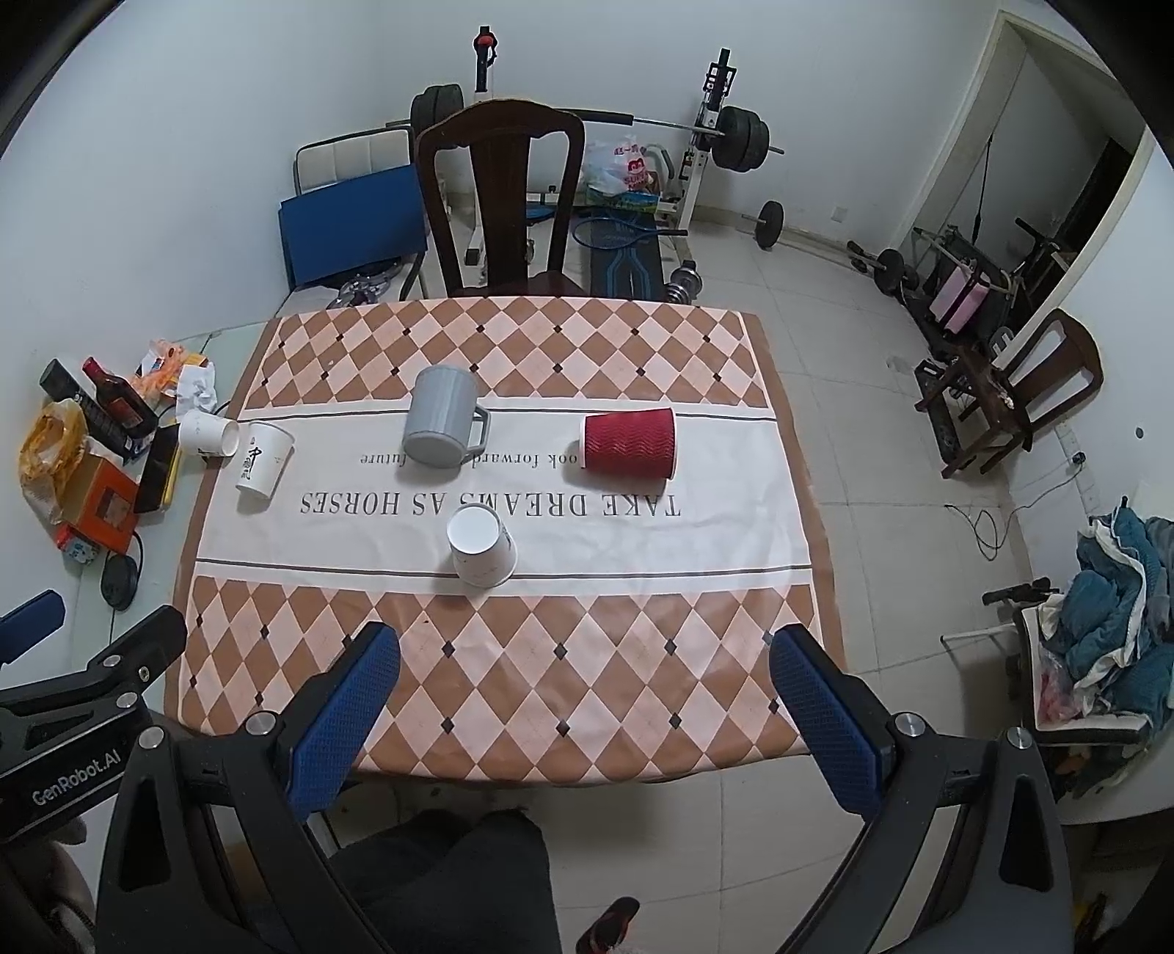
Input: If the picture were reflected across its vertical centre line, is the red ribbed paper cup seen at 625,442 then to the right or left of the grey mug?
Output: left
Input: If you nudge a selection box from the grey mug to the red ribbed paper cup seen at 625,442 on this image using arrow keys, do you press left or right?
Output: right
